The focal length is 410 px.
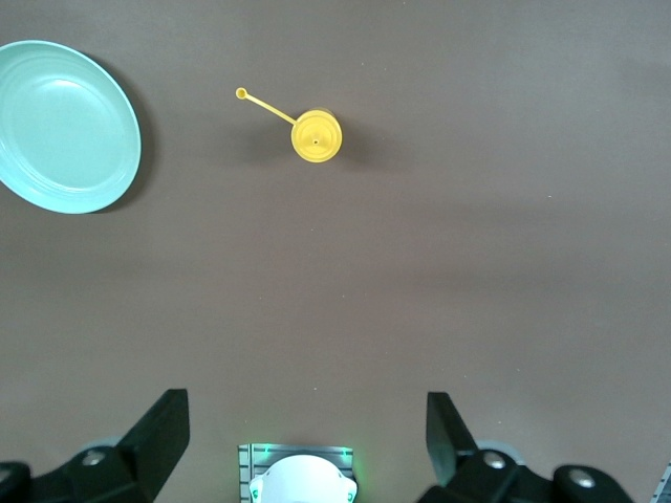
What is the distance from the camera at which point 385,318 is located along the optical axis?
609mm

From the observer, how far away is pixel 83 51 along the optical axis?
0.478 meters

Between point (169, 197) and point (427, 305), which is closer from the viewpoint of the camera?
point (169, 197)

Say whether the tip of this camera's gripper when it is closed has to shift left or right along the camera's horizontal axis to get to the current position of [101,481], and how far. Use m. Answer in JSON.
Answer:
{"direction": "left", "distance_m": 0.046}

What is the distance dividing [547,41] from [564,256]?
28.9cm

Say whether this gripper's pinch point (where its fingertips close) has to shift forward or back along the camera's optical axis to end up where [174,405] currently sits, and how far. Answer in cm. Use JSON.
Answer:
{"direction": "back", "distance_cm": 2.7}

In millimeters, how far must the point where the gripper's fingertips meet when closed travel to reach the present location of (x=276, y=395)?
523

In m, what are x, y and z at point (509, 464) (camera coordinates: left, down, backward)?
(-0.043, 0.053, -0.102)

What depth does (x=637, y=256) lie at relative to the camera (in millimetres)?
589

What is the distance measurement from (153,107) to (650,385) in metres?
0.866

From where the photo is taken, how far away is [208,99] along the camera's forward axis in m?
0.499

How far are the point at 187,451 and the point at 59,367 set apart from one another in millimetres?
245

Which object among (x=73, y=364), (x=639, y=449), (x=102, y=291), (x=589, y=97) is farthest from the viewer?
(x=639, y=449)

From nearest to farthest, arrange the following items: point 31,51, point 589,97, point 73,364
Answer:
point 31,51, point 589,97, point 73,364

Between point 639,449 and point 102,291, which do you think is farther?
point 639,449

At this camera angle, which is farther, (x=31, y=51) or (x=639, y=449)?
(x=639, y=449)

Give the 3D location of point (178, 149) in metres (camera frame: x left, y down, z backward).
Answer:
(0.204, -0.134, -0.518)

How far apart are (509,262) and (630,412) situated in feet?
1.228

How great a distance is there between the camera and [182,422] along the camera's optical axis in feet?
0.481

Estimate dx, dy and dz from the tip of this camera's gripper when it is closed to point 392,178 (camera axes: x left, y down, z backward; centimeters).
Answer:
(-8.3, -15.9, -37.5)

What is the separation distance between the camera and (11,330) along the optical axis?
1.959ft

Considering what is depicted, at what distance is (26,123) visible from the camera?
19.53 inches

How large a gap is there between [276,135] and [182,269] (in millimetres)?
231

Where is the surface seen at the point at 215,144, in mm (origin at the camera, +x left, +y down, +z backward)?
(157, -140, -518)

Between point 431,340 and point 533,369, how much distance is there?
180 mm

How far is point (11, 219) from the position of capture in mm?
542

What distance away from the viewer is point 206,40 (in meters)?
0.478
